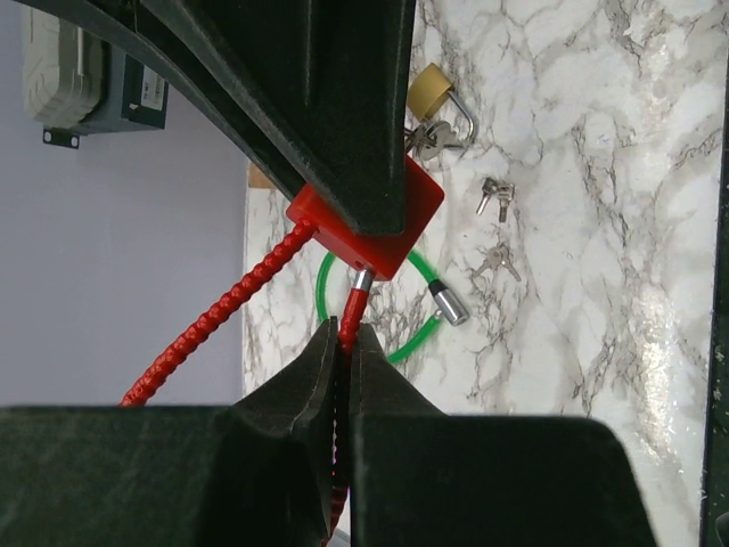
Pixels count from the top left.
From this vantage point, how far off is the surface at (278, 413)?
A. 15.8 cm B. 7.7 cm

B. 7.7 cm

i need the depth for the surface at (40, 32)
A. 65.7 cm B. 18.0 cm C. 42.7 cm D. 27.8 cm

C. 42.7 cm

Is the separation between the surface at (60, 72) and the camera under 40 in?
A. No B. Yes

B. Yes

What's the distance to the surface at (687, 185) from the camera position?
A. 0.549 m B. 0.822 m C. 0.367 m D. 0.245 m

C. 0.367 m

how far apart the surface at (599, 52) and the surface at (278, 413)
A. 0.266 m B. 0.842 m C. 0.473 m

C. 0.473 m

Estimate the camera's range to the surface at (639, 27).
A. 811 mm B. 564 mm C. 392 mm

C. 392 mm

